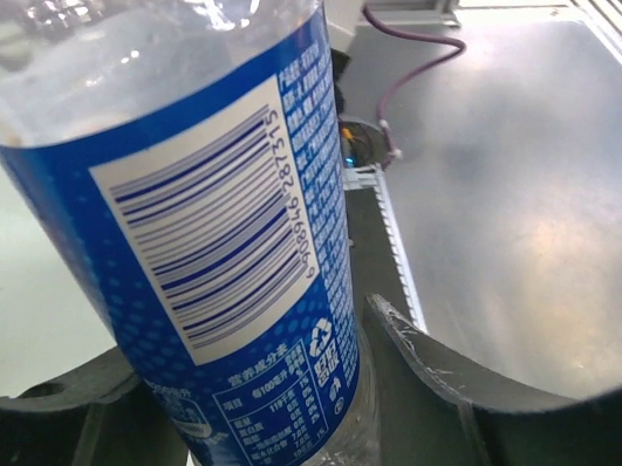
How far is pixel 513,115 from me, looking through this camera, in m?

0.572 m

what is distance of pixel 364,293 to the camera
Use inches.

15.9 in

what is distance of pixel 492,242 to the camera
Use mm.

450 mm

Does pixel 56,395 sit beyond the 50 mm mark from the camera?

Yep

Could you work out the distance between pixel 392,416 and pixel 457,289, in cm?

33.1 cm

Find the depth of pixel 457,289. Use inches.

16.4 in

